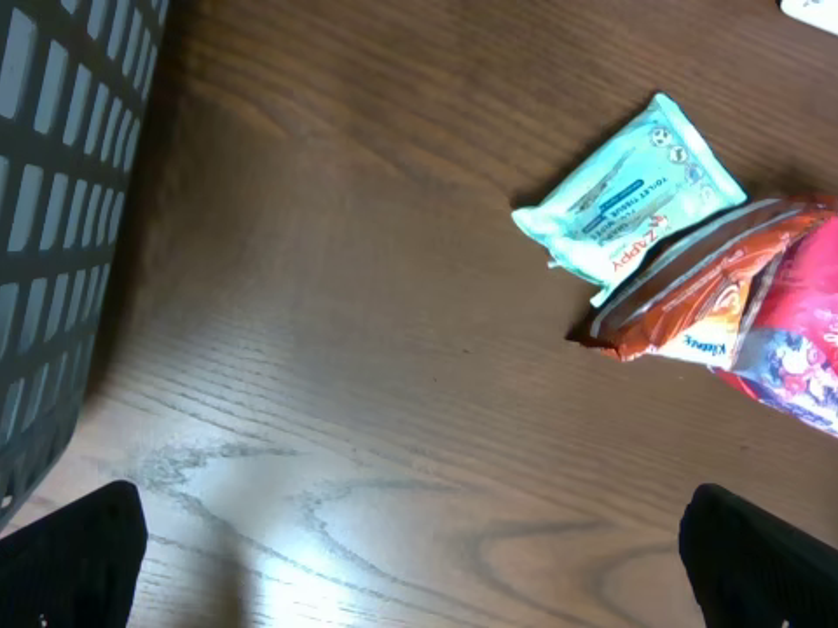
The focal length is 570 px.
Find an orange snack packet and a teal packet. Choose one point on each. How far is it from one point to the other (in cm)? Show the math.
Orange snack packet: pixel (674, 314), depth: about 33.6 cm
Teal packet: pixel (652, 184), depth: about 34.6 cm
Gap in the image plane: about 8.1 cm
Depth gap = 34.6 - 33.6 = 1.0 cm
Straight-line distance = sqrt(gap in the image plane^2 + depth gap^2) = sqrt(8.1^2 + 1.0^2) = 8.2 cm
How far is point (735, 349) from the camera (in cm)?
35.6
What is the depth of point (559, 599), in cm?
39.7
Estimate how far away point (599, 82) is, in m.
0.360
